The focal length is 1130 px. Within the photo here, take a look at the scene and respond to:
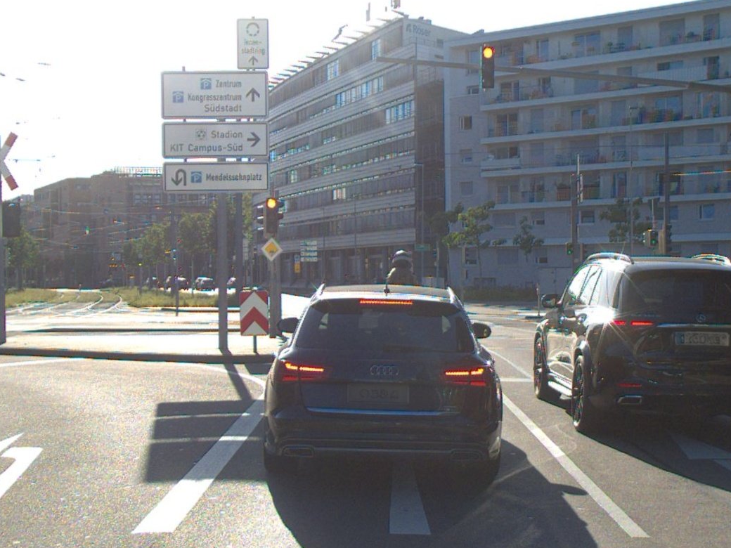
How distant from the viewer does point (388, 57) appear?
918 inches

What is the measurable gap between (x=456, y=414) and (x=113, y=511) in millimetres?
2427

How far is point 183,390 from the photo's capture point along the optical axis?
15.2 meters

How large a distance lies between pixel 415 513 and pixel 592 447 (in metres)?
3.38

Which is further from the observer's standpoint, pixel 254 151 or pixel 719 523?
pixel 254 151

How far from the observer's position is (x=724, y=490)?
8536mm

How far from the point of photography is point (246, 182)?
21392 mm

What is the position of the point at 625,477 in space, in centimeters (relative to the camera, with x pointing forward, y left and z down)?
(883, -205, 153)

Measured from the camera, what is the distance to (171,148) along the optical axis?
70.4 feet

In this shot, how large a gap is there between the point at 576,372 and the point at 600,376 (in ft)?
4.12

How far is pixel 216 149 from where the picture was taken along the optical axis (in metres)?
21.4

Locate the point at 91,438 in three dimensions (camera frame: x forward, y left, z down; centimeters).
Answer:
(1111, 265, 152)

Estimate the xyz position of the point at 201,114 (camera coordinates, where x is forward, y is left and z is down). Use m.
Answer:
(21.43, 3.06, -2.84)

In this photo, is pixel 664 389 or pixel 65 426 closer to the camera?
pixel 664 389

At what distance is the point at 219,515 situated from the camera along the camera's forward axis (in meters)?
7.30

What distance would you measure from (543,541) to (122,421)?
22.3ft

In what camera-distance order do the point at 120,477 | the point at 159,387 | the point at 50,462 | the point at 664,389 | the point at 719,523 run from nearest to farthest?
the point at 719,523 < the point at 120,477 < the point at 50,462 < the point at 664,389 < the point at 159,387

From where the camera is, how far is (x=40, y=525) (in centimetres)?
722

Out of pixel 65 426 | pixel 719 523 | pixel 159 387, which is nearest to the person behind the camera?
pixel 719 523

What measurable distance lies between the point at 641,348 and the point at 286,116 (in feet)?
40.2

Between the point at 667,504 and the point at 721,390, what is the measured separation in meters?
3.15

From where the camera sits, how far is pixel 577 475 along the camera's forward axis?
8.75 metres

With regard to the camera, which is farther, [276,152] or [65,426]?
[276,152]
